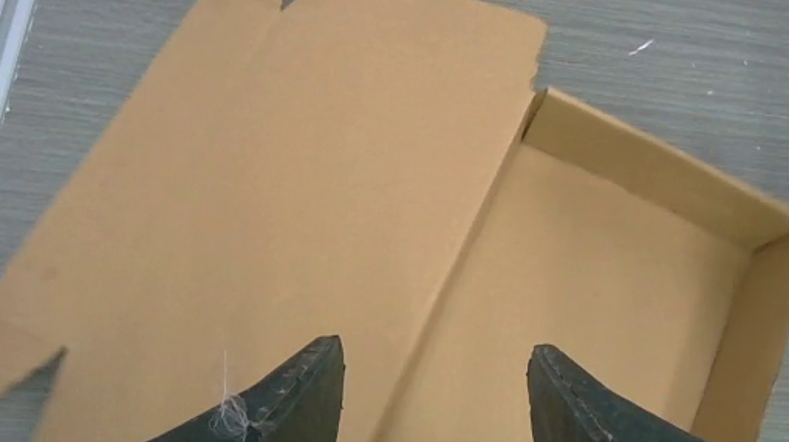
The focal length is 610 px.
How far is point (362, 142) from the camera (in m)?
0.36
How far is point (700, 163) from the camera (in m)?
0.37
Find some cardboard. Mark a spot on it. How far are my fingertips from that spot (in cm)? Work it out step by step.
Where the fingertips would meet: pixel (429, 348), depth ≈ 14.9 cm
Cardboard: pixel (342, 161), depth ≈ 35.9 cm
Forward = object depth − fingertip depth = 35.9 − 14.9 = 21.0 cm
Right of the fingertips ≈ -5.5 cm
Down from the fingertips ≈ -8.7 cm
Distance = √(forward² + right² + down²) = √(21.0² + (-5.5)² + (-8.7)²) = 23.4 cm
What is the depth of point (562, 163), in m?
0.42
